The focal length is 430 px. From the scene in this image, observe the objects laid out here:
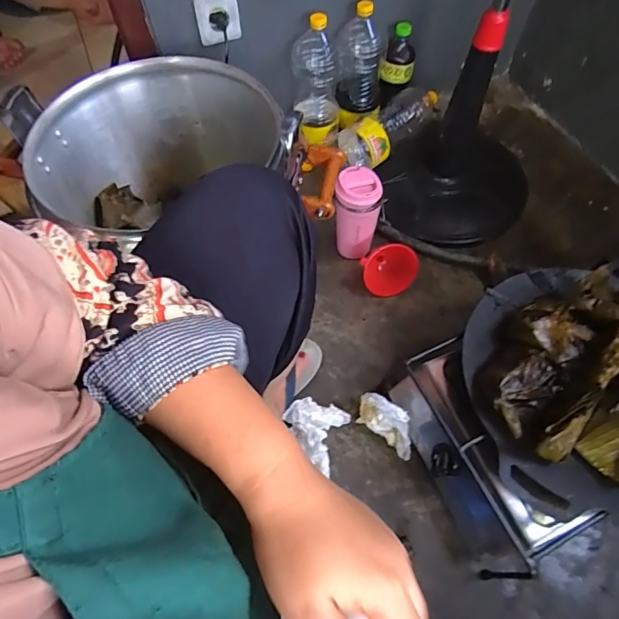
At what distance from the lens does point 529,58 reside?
1103mm

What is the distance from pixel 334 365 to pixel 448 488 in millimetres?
441

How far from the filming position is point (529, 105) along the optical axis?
1147 millimetres

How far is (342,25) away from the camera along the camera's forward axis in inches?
35.01

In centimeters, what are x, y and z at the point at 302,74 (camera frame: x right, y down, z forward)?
(-1.5, -50.9, 92.3)

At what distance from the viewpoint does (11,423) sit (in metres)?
0.165

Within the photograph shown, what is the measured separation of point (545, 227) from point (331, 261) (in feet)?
1.567

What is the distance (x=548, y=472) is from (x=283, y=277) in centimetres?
42.8

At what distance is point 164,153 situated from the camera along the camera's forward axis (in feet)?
2.757

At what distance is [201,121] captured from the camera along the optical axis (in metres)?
0.794

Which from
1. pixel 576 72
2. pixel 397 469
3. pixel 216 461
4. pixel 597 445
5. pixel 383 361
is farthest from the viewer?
pixel 576 72

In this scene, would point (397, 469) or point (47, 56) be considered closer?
point (397, 469)

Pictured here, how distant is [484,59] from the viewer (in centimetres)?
76.3

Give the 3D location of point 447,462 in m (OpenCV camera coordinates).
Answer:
(0.206, 0.229, 0.636)

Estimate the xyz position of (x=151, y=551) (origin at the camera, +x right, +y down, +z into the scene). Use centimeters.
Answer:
(-7.1, 10.8, 19.0)

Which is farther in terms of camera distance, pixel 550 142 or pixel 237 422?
pixel 550 142

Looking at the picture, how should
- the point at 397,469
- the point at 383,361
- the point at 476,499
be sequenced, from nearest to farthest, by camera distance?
the point at 397,469 < the point at 383,361 < the point at 476,499

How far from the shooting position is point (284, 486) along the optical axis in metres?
0.245

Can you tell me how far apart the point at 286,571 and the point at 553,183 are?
3.518ft

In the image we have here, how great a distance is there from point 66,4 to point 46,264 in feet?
4.516

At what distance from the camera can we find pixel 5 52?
1187mm

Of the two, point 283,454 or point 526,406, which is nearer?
point 283,454

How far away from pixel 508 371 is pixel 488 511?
49.3 centimetres
